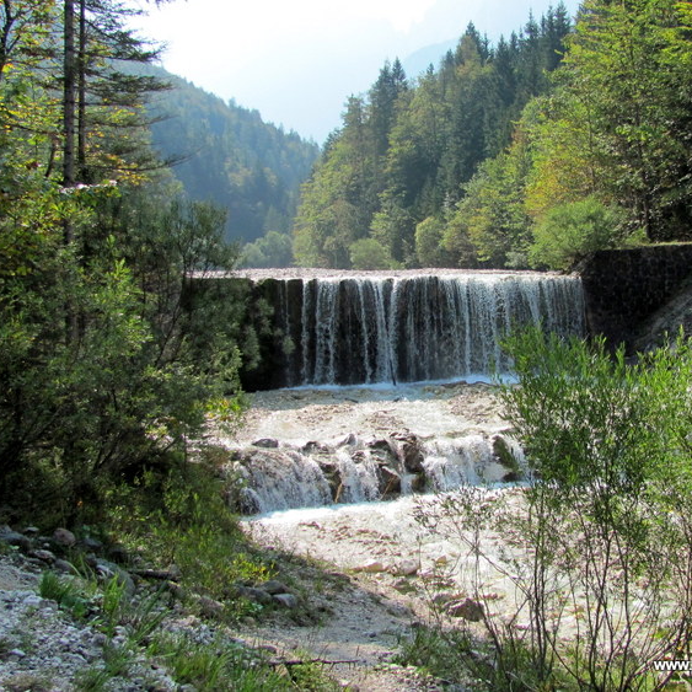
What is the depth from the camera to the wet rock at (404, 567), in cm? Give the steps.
Edges: (392, 568), (420, 566)
True span across the view ~ 39.7 cm
Apparent span = sqrt((420 - 392)**2 + (568 - 566)**2) = 28 px
Focal length ~ 600 px
Distance from the camera = focal length * true span / apparent span = 600 * 39.7 / 28 = 850.7 cm
